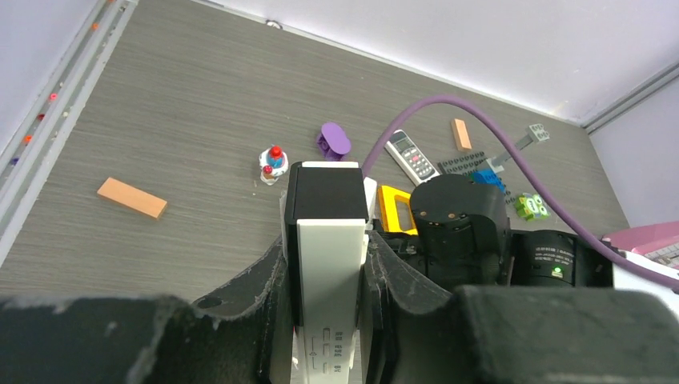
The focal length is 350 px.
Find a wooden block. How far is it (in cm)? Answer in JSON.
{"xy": [114, 191], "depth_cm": 42.0}
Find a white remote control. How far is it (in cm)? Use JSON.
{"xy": [403, 151], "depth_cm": 62.6}
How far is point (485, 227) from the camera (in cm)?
25.2
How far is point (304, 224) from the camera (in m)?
0.091
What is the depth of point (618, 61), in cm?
79.7
